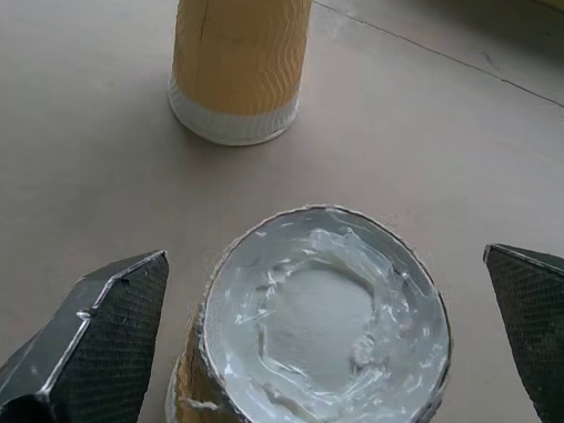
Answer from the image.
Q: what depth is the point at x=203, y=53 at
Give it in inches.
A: Approx. 7.9 in.
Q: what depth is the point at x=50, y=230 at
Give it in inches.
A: Approx. 7.2 in.
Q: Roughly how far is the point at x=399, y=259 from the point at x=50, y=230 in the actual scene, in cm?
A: Approx. 14.9 cm.
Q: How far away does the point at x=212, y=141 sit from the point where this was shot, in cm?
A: Approx. 22.5 cm.
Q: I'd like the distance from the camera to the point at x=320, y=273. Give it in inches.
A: Approx. 3.7 in.
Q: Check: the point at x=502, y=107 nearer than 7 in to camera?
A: No.
